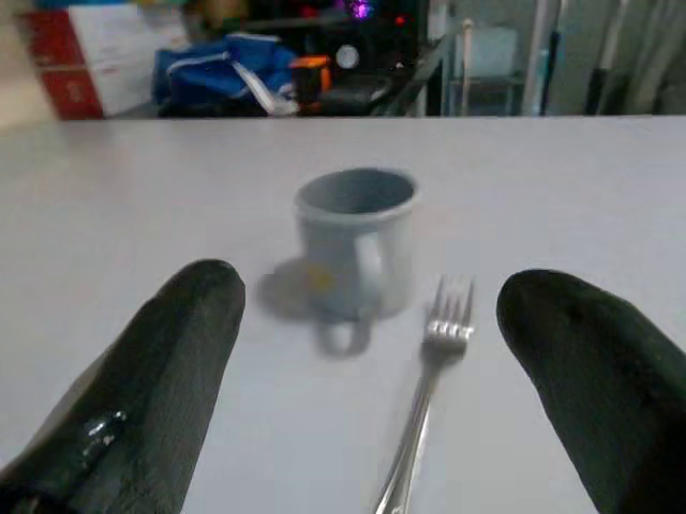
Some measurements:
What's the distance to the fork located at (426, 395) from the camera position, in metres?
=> Approximately 0.227 m
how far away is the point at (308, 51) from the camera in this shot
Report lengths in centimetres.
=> Approximately 107.4 cm
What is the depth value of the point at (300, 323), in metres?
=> Approximately 0.287 m
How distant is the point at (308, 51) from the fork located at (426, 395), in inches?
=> Approximately 40.6 in
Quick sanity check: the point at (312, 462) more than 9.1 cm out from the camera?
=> Yes
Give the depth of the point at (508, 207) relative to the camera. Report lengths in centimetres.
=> Approximately 39.9 cm
